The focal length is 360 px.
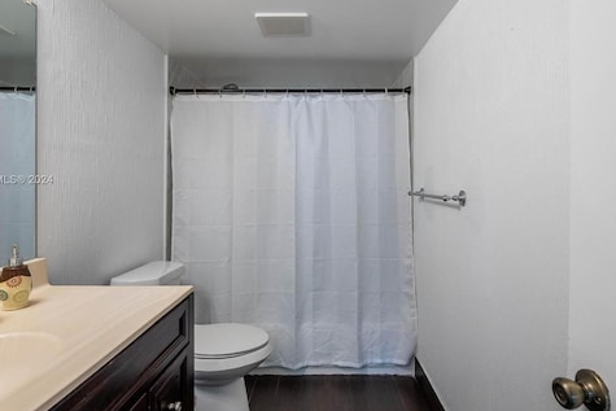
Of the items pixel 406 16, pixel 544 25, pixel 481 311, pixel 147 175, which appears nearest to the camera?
pixel 544 25

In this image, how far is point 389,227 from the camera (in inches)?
92.6

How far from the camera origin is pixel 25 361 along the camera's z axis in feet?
2.54

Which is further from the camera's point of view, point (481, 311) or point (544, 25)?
point (481, 311)

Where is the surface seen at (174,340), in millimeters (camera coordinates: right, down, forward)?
(-420, 419, 1152)

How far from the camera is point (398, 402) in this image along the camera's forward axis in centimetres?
211

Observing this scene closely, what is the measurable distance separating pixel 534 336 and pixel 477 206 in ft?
1.64

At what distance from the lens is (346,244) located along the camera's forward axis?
233cm

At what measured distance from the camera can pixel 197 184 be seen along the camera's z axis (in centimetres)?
231

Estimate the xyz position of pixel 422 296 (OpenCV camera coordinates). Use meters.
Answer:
(0.69, 0.54, 2.23)

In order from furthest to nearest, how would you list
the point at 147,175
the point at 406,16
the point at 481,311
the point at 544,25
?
the point at 147,175 → the point at 406,16 → the point at 481,311 → the point at 544,25

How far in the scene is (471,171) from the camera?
146cm

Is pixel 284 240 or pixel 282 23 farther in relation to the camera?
pixel 284 240

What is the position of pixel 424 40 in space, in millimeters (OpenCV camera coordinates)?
(664, -944, 2000)

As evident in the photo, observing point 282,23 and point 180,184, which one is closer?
point 282,23

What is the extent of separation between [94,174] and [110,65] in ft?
1.76

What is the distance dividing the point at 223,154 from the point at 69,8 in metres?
1.13

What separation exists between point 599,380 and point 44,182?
1.61m

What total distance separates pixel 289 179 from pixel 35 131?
54.3 inches

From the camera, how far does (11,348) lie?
86 cm

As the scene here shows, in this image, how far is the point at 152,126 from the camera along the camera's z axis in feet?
6.87

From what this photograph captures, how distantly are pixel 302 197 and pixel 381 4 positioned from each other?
1.20 meters

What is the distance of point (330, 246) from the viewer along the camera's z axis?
2.34 meters
